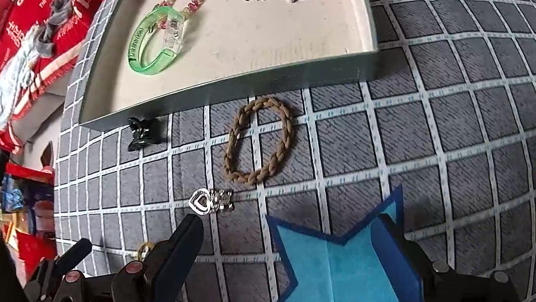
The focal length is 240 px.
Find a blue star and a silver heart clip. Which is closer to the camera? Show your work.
Blue star: pixel (338, 290), depth ~ 13.3 cm
Silver heart clip: pixel (210, 200), depth ~ 16.5 cm
Depths: 13.3 < 16.5
Closer to the camera: blue star
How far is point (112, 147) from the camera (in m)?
0.21
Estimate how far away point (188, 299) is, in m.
0.16
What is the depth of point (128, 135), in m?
0.21
